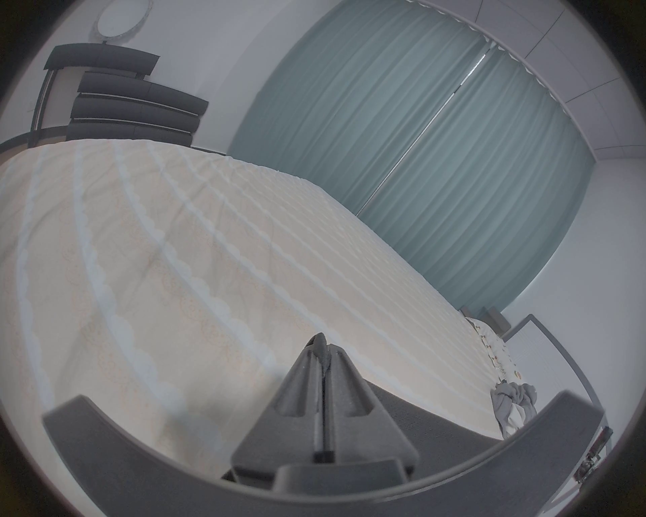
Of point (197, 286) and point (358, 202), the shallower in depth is point (197, 286).
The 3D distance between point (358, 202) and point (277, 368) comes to 1.419 metres.
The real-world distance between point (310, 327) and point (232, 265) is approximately 0.117 metres.
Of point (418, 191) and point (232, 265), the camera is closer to point (232, 265).
